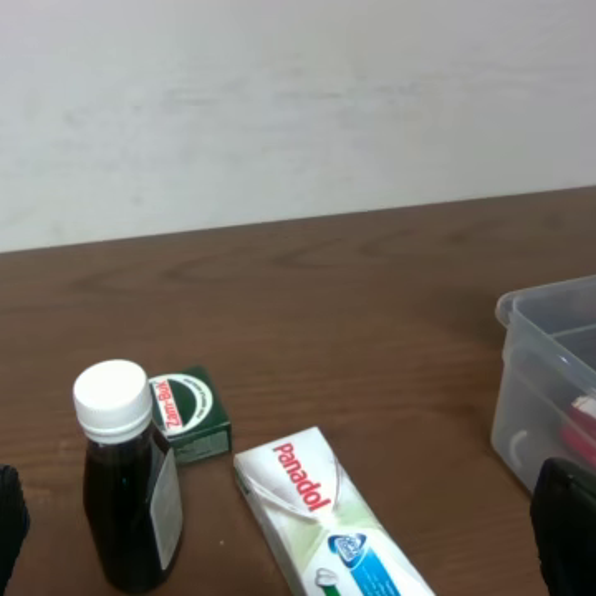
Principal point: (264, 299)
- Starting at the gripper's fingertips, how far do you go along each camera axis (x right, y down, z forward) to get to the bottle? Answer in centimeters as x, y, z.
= [-5.4, 4.6, 12.4]
